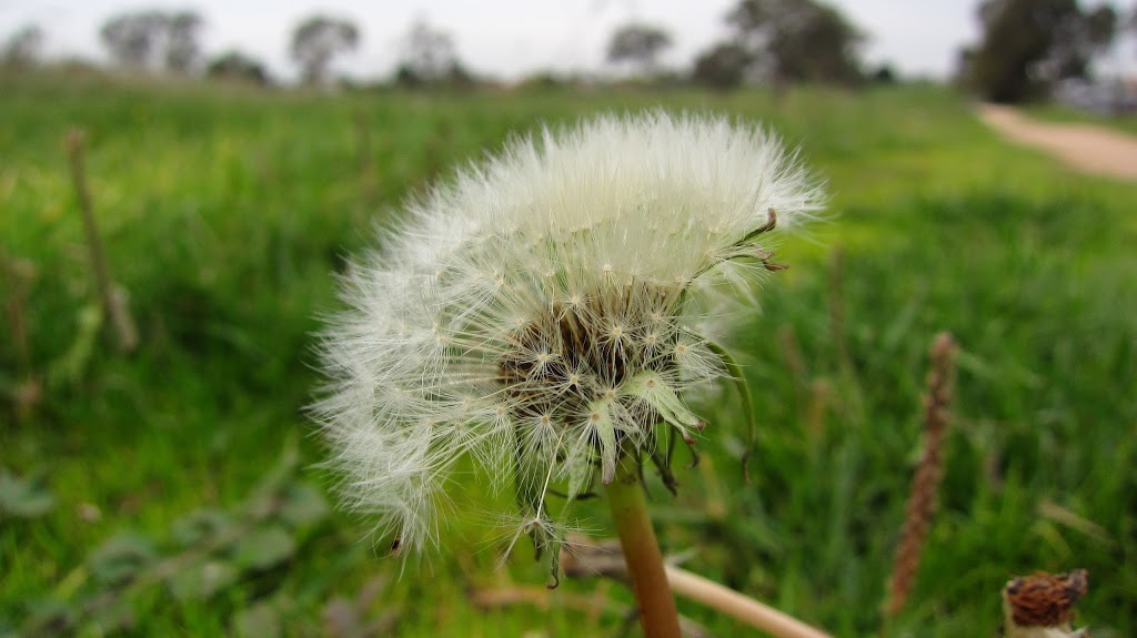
Query: the dry brown stalk @ (926, 472), width
Reply in plain English.
Result: Best guess: 0.2 inches.
Query: How far away from the viewer does the dry brown stalk @ (926, 472) sit? Reply in plain English.
Result: About 8.0 inches.
Query: How far from the dry brown stalk @ (926, 472) is the green leaf @ (202, 580)? Reply in plain English.
Result: Straight line: 8.0 inches.
